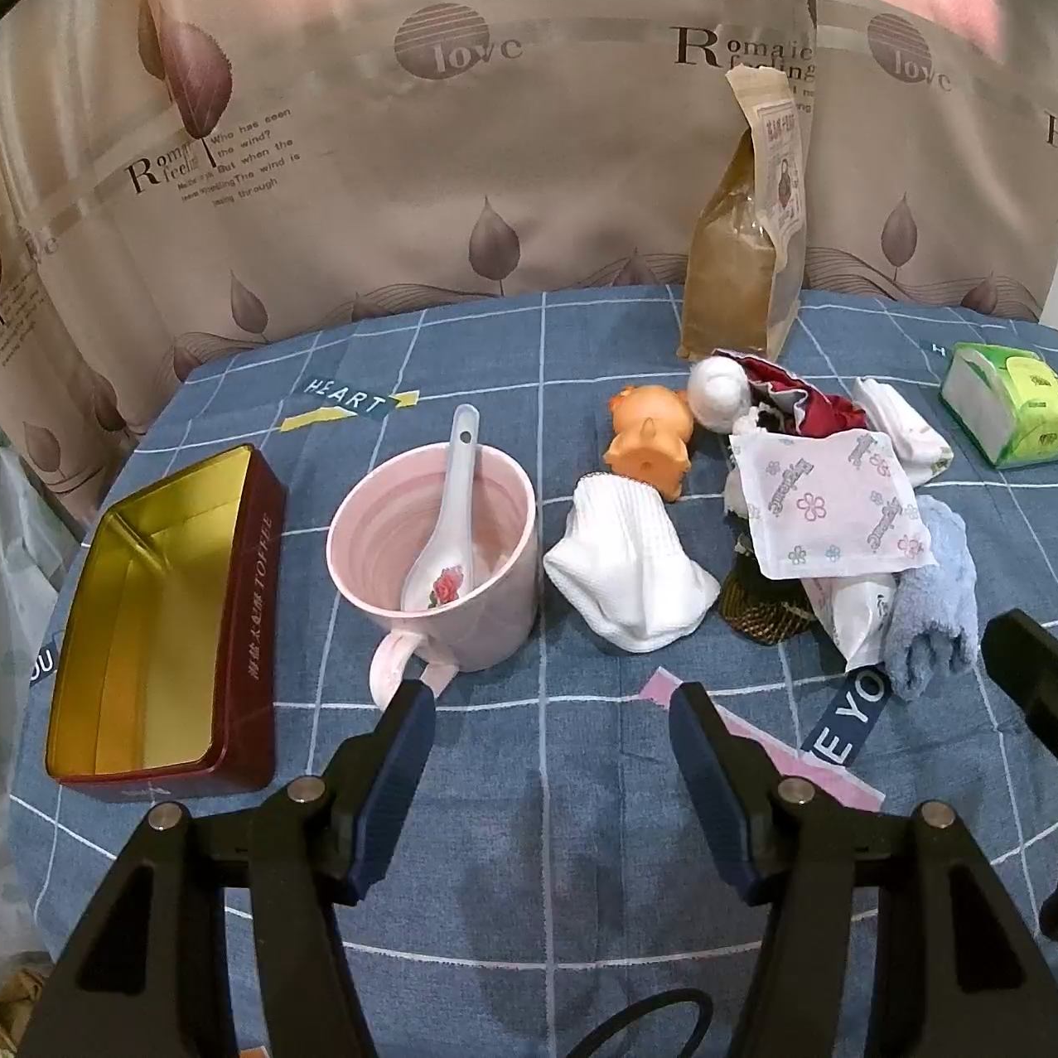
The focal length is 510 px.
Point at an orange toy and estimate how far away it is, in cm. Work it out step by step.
Position in the image: (653, 420)
Endpoints: (615, 438), (686, 445)
Apparent span = √((686 − 615)² + (445 − 438)²) = 71 px
Real span ≈ 4.2 cm
Distance = focal length × real span ÷ apparent span = 510 × 4.2 ÷ 71 = 30.2 cm
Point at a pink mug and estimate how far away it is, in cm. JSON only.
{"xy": [382, 524], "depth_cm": 24.8}
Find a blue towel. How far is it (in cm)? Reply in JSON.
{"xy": [934, 615], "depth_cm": 17.3}
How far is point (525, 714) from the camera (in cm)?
23.6
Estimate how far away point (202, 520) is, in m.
0.348
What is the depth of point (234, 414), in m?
0.433
